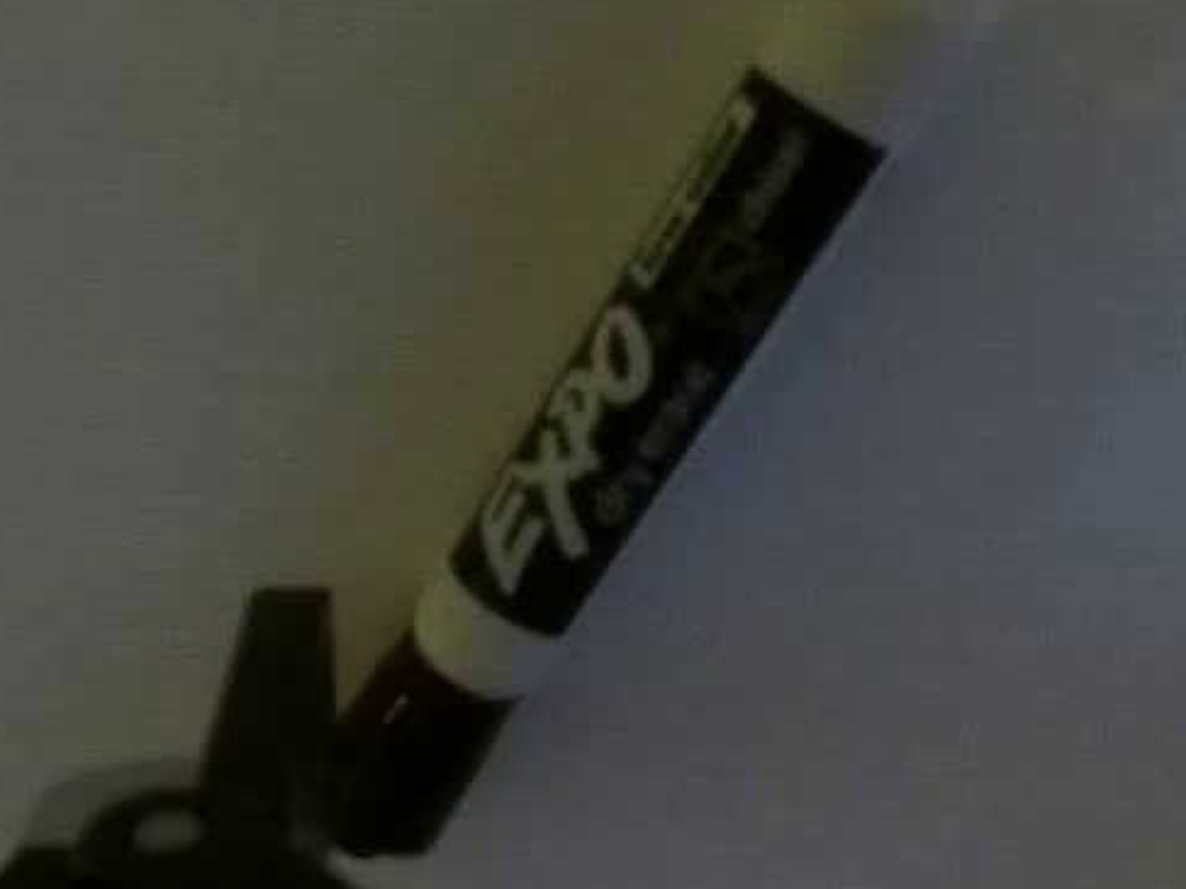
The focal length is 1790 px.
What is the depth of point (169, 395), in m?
0.207
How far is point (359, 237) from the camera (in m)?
0.199
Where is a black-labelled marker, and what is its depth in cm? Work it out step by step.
Position in the image: (877, 42)
Edges: (571, 357), (696, 437)
Size in the image = sqrt((696 - 571)^2 + (437 - 357)^2) = 148 px
Actual size ≈ 1.6 cm
Distance from the camera = focal length * actual size / size in the image = 1790 * 1.6 / 148 = 19.4 cm
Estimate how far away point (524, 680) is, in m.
0.204
